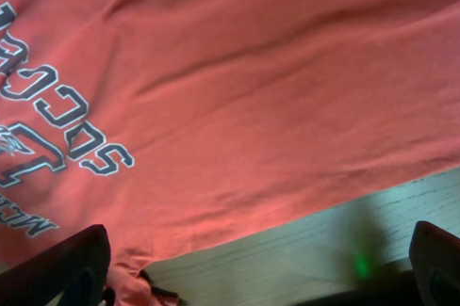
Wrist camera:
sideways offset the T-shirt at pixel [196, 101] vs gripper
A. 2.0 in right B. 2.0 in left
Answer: B
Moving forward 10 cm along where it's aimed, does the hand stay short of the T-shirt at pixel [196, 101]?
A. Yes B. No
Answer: A
